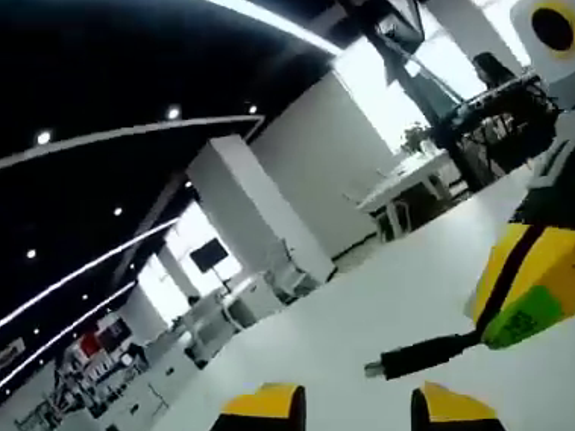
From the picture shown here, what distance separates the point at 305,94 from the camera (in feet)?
15.456

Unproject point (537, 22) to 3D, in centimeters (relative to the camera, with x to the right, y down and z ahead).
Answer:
(11.4, -10.0, 9.9)

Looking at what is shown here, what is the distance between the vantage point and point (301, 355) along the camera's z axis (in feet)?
1.450

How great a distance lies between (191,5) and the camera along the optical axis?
215.8 cm

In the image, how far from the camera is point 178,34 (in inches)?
94.04

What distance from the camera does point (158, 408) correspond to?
1658mm

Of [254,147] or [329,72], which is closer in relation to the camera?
[329,72]

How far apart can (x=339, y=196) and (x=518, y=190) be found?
4.510 metres

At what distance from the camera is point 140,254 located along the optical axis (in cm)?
577.2

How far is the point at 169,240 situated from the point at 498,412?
630.5 centimetres

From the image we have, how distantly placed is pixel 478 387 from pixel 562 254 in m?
0.140

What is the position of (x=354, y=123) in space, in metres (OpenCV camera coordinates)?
(0.943, -1.357, 4.498)

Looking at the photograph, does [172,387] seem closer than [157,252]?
Yes

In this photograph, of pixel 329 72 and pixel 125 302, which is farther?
pixel 125 302

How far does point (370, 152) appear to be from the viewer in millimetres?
4490

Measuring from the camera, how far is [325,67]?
4455 millimetres

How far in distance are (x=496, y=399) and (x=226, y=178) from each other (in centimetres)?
416.8

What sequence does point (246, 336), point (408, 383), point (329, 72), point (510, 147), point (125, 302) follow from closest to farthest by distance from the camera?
point (408, 383) → point (246, 336) → point (510, 147) → point (329, 72) → point (125, 302)

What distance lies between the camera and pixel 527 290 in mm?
77

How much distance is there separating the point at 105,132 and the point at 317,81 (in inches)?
126.48

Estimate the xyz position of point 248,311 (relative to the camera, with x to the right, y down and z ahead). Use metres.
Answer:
(-0.362, 0.823, 2.685)

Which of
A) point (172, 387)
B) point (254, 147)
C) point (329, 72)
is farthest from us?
point (254, 147)

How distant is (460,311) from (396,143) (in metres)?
4.453
